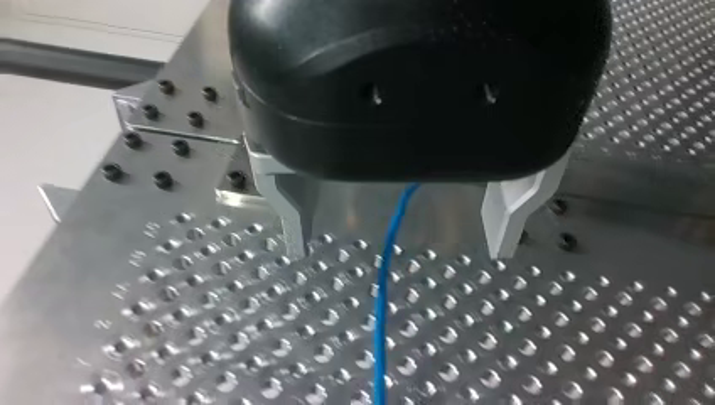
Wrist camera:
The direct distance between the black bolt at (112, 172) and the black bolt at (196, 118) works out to 67 mm.
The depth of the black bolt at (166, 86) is 358 mm.
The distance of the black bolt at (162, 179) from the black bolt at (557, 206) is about 242 mm.
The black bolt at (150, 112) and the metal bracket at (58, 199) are 79 mm apart.
